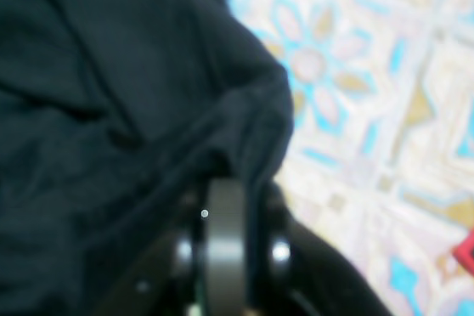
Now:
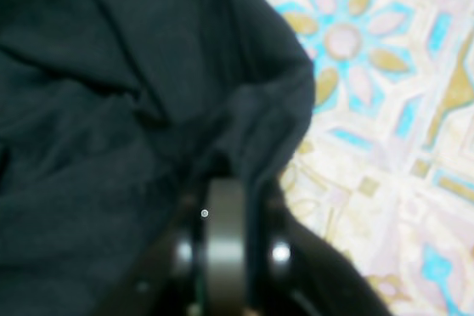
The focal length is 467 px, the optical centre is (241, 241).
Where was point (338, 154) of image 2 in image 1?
[307, 171]
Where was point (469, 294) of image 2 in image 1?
[434, 303]
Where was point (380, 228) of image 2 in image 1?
[348, 242]
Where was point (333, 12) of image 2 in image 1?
[299, 38]
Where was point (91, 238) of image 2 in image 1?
[70, 258]
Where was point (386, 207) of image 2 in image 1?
[355, 222]
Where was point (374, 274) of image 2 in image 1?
hidden
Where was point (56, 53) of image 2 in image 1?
[35, 84]
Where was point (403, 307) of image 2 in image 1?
out of view
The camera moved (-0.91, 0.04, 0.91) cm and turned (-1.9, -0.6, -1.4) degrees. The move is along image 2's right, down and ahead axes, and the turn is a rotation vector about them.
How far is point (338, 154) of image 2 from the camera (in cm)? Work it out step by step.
In image 1: (307, 171)
Lens distortion: small
With the camera's turn undone = (307, 171) rotated by (1.9, 0.6, 1.4) degrees = (314, 157)
Parallax in x = 314 - 338 = -24 px
Pixels from centre = 314 - 241 = 73 px
Depth = (focal length × move right - pixels from centre × move ahead) / parallax = (467 × (-0.91) - 73 × 0.91) / (-24) = (-424.97 - 66.43) / (-24) = -491.4 / (-24) = 20.5 cm
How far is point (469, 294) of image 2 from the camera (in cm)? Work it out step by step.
In image 1: (434, 303)
Lens distortion: small
With the camera's turn undone = (434, 303) rotated by (1.9, 0.6, 1.4) degrees = (438, 292)
Parallax in x = 438 - 469 = -31 px
Pixels from centre = 438 - 241 = 197 px
Depth = (focal length × move right - pixels from centre × move ahead) / parallax = (467 × (-0.91) - 197 × 0.91) / (-31) = (-424.97 - 179.27) / (-31) = -604.24 / (-31) = 19.5 cm
